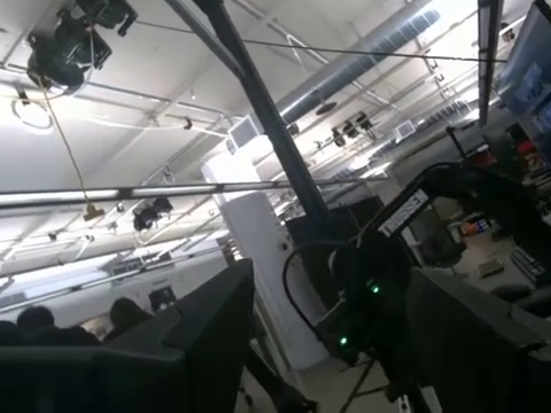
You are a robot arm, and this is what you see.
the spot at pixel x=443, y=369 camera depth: 8.0 centimeters
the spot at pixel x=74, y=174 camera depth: 381.5 centimeters
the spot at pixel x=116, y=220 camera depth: 507.3 centimeters
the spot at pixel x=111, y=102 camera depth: 323.5 centimeters
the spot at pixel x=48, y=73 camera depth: 230.1 centimeters
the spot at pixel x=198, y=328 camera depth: 6.5 centimeters
